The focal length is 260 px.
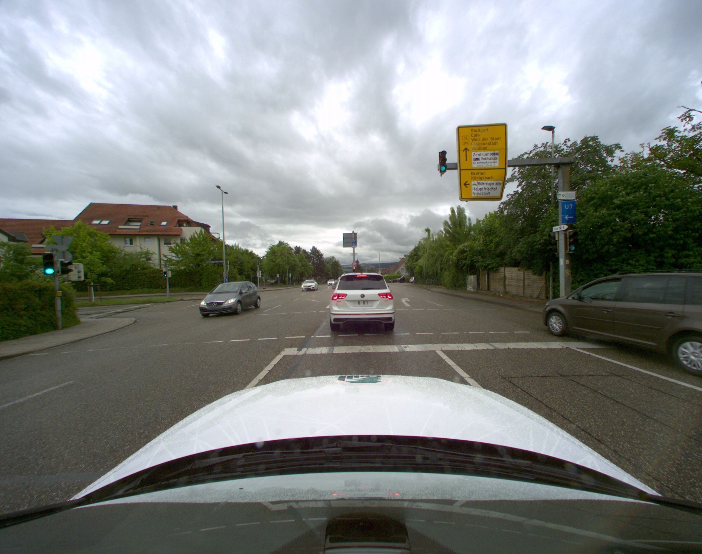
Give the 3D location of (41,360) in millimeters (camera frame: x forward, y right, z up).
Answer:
(5840, -7000, -1867)

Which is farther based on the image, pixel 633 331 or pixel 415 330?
pixel 415 330

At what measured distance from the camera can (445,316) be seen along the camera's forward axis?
390 inches

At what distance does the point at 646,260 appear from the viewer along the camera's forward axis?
9242 millimetres

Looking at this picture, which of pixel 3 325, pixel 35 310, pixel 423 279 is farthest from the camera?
pixel 423 279

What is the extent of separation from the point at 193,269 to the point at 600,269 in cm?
4074

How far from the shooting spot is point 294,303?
16.4 meters

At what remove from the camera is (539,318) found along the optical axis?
30.7 ft

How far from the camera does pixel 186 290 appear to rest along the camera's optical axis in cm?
3509

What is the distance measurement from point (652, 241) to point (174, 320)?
63.3 ft

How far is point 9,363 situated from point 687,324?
13004mm

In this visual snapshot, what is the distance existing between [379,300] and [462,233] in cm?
1992

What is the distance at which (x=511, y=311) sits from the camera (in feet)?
37.1

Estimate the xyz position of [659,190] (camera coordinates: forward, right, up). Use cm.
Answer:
(822, 952, 264)

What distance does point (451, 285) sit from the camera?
87.0 ft

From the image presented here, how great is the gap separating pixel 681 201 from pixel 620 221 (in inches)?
65.2

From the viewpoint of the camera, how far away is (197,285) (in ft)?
118

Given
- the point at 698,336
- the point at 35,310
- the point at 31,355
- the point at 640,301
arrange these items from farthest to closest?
the point at 35,310, the point at 31,355, the point at 640,301, the point at 698,336

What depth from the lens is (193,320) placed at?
441 inches

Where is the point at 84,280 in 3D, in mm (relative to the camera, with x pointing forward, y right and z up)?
(14042, -14538, -266)

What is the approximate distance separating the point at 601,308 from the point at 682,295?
114cm

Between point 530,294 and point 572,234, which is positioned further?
point 530,294

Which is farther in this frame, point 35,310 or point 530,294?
point 530,294
